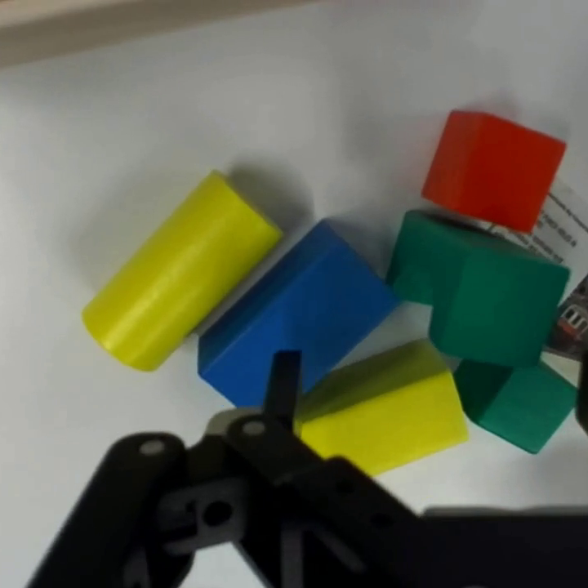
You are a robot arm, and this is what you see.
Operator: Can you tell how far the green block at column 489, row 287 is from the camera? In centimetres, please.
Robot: About 15.4 cm
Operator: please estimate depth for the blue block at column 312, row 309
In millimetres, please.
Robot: About 177 mm
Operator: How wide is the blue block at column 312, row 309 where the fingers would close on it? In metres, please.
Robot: About 0.036 m
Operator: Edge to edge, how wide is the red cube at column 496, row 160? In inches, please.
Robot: About 1.5 in
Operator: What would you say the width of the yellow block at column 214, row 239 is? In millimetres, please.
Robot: About 27 mm
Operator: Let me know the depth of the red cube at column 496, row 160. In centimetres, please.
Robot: About 17.6 cm
